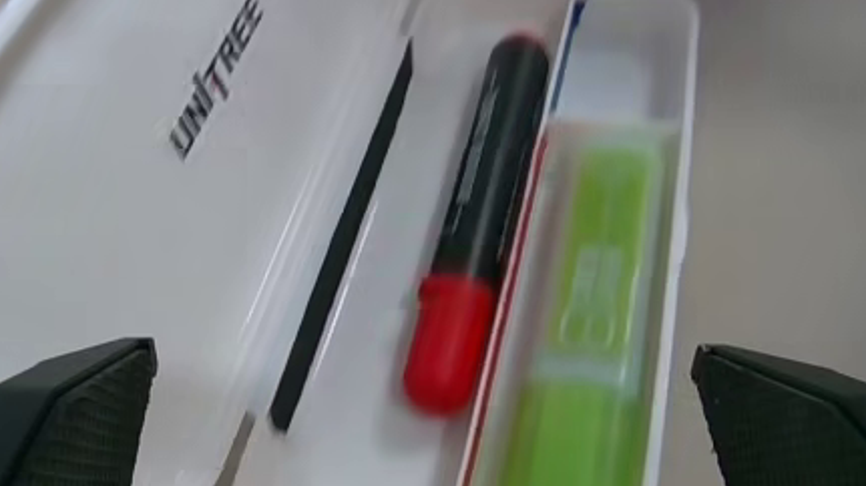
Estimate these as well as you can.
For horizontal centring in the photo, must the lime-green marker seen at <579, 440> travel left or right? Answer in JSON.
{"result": "left"}
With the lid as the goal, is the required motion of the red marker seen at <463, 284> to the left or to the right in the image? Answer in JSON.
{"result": "left"}
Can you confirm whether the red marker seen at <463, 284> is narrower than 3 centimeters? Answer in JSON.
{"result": true}
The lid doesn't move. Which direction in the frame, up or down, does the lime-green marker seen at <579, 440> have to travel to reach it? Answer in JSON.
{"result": "up"}
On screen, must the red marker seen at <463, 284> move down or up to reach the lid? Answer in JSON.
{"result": "up"}
